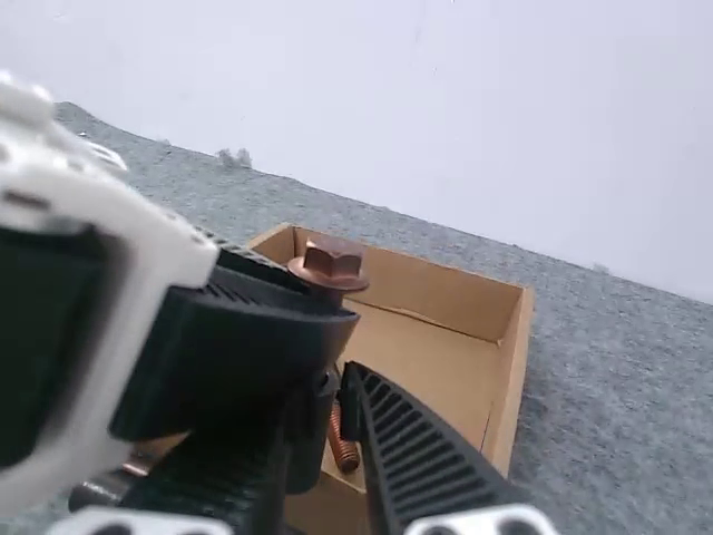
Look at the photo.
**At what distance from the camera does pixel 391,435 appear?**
About 3.8 inches

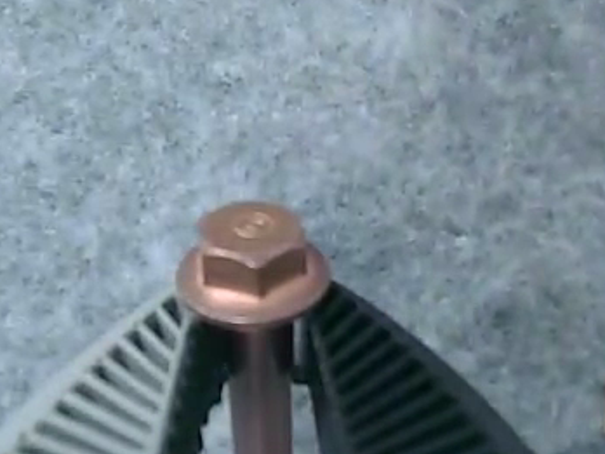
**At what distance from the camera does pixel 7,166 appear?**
About 6.3 inches

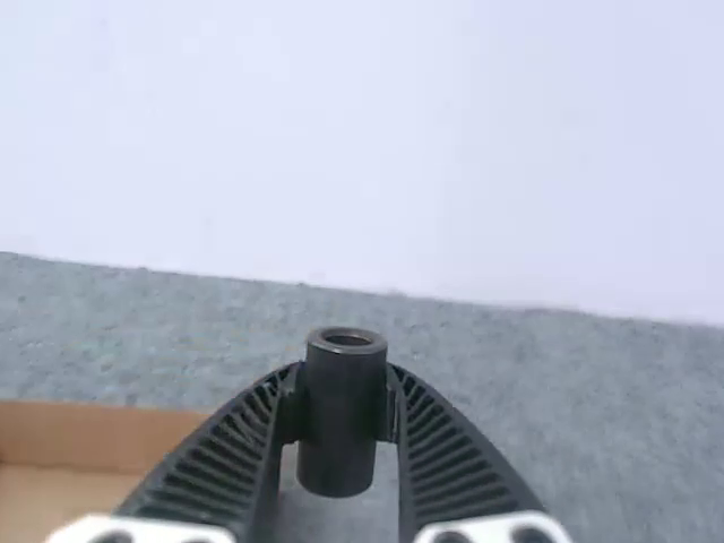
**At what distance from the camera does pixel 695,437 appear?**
About 10.3 inches

